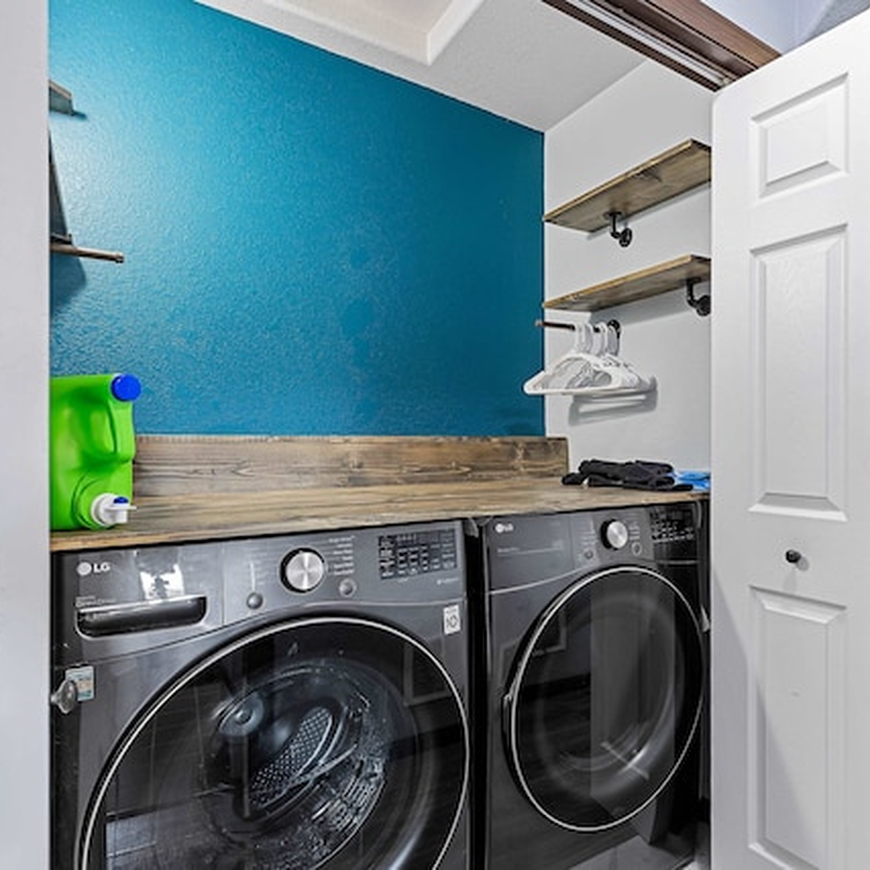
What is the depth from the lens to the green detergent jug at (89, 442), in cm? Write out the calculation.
Edge pixels: (94, 374), (94, 530)
True size across the line of sight ≈ 24.3 cm
Size in the image = 530 - 374 = 156 px
Focal length ≈ 630 px
Distance = focal length × true size / size in the image = 630 × 24.3 / 156 = 98.1 cm
